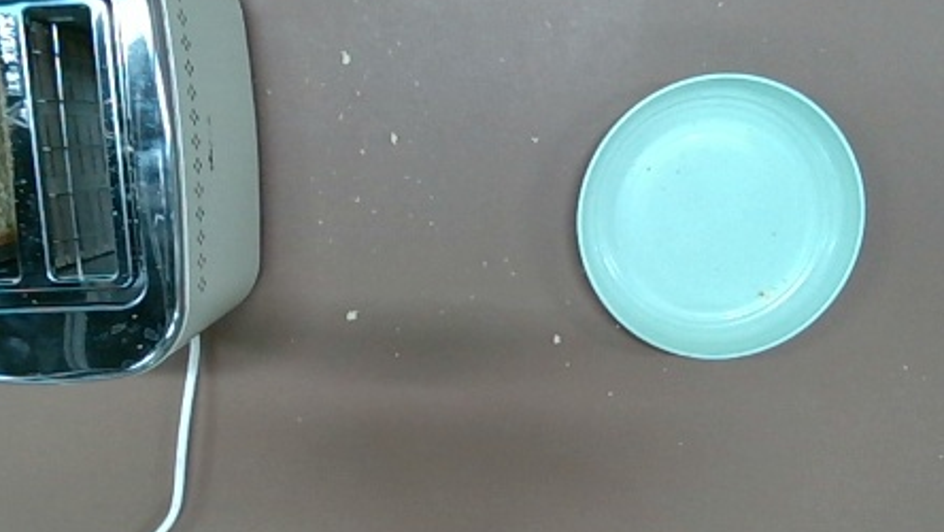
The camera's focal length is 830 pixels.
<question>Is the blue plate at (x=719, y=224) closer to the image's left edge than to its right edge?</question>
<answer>no</answer>
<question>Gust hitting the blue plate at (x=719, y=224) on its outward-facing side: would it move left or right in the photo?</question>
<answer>left</answer>
